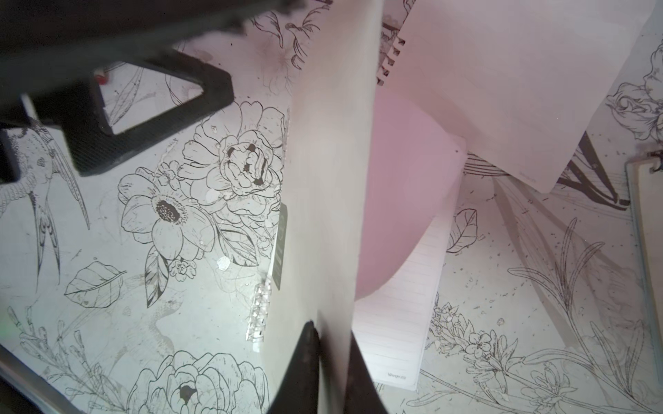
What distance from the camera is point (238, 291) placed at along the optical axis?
20.8 cm

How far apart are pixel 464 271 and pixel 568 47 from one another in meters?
0.201

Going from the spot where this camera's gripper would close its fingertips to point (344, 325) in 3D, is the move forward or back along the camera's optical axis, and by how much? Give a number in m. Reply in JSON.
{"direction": "back", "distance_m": 0.029}

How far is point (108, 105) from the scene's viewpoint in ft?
0.681

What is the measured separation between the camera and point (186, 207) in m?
0.207

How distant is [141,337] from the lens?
21.1 cm

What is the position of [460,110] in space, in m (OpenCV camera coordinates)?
(0.118, -0.075, 0.203)

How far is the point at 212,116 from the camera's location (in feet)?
0.676

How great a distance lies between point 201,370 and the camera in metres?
0.210

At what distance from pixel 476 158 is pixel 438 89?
0.065m

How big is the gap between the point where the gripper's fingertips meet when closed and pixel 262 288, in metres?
0.127

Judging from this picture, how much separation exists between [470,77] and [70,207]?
1.217 feet

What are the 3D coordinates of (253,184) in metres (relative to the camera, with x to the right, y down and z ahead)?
(-0.064, -0.015, 0.206)

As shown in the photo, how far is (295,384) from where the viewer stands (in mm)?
67

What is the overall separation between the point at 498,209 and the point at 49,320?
0.415 m

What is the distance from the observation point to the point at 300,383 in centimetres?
6.7

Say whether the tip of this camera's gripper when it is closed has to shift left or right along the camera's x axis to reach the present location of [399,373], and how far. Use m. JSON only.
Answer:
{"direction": "right", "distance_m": 0.065}

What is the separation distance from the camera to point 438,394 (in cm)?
20.6

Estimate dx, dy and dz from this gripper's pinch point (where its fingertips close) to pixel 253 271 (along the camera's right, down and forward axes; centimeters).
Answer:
(-6.4, 0.6, 11.2)

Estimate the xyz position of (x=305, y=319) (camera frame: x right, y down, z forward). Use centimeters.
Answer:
(-0.9, 5.0, 10.7)

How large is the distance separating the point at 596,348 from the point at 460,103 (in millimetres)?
232

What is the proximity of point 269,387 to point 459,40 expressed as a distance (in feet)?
1.075
